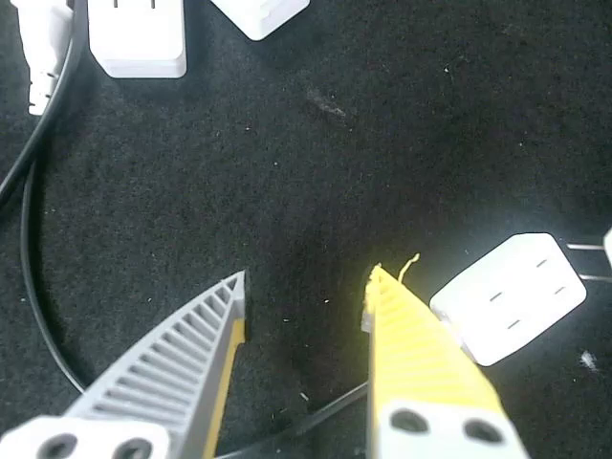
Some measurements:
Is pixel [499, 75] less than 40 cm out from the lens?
Yes.

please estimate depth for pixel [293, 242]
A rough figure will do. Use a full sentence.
Pixel [293, 242] is at a depth of 17 cm.

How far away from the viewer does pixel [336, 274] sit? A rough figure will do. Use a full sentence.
Pixel [336, 274] is at a depth of 17 cm.

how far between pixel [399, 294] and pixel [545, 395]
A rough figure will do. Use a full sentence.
The estimated distance from pixel [545, 395] to pixel [399, 294] is 11 cm.

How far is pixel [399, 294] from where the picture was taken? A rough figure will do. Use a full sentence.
The estimated depth of pixel [399, 294] from the camera is 11 cm.

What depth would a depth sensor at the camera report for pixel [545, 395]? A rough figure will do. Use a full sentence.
Pixel [545, 395] lies at roughly 17 cm from the camera.

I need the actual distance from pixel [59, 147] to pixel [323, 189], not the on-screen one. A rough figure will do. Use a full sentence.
The Euclidean distance from pixel [59, 147] to pixel [323, 189] measures 10 cm.

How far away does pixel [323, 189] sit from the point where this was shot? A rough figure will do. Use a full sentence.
Along the camera's viewing axis, pixel [323, 189] is 17 cm out.

